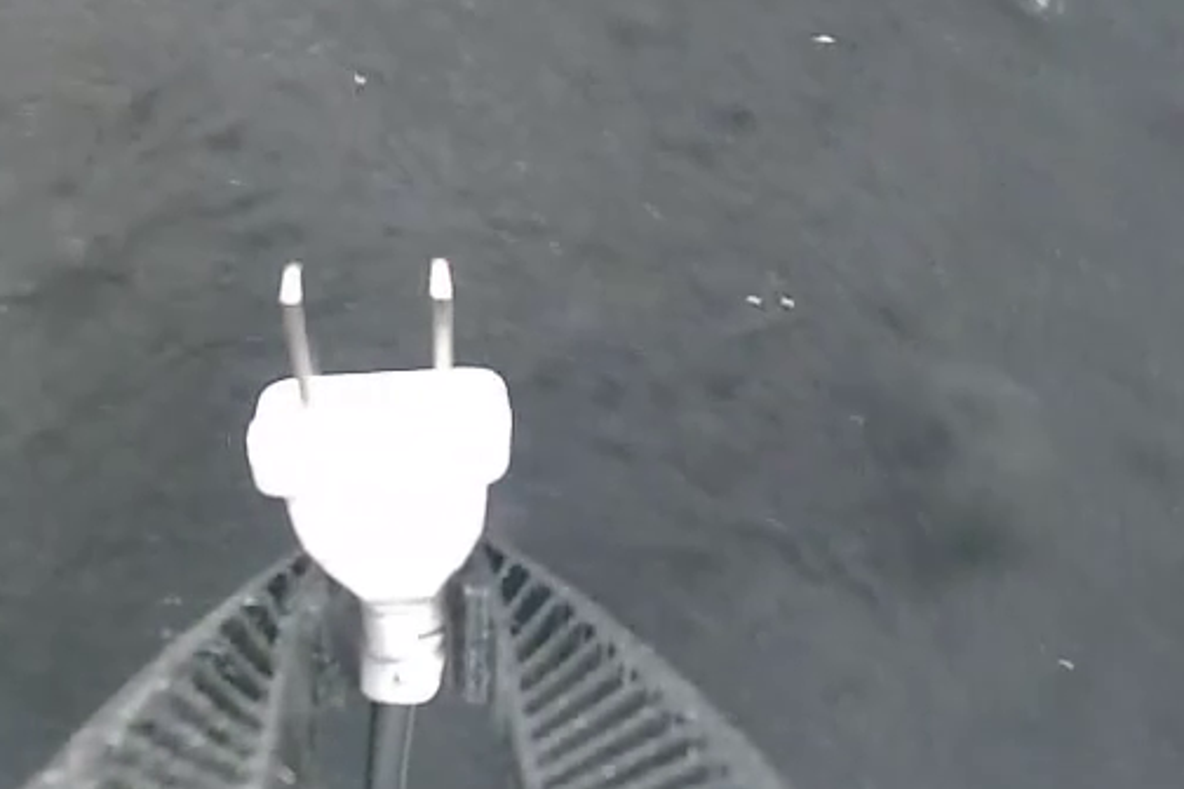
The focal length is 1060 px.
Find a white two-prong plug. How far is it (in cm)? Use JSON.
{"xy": [381, 463], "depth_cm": 11.0}
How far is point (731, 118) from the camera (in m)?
0.21
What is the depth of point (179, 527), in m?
0.17
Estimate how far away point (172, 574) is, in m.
0.17
